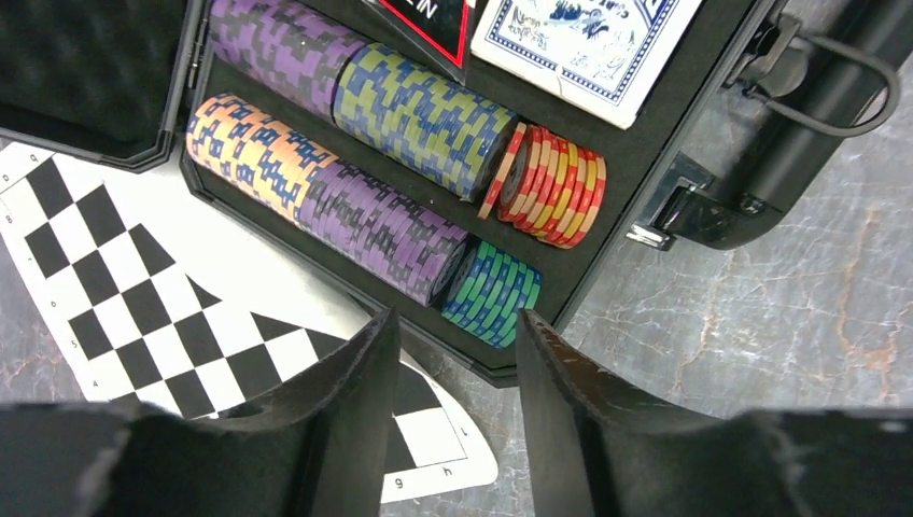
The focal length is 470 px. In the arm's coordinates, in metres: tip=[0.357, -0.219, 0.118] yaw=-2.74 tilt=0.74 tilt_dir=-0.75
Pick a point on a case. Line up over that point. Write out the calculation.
Case: at (638, 150)
Spot straight below the gripper: (493, 285)
Gap right in the image ≈ 0.051 m
Gap up in the image ≈ 0.052 m
Image right, in the arm's axes = (cos(yaw), sin(yaw)) = (cos(-2.74), sin(-2.74)) = (-0.920, -0.391)
Image up, in the arm's axes = (-sin(yaw), cos(yaw)) = (0.391, -0.920)
Move = gap right * image right + gap up * image up = 0.051 * (-0.920, -0.391) + 0.052 * (0.391, -0.920) = (-0.027, -0.068) m
Target = tip + move = (0.357, -0.219) + (-0.027, -0.068) = (0.330, -0.287) m
Distance to move = sqrt((-0.027)^2 + (-0.068)^2) = 0.073 m
Lined up already (within 0.02 m)? 0.073 >= 0.02, so no
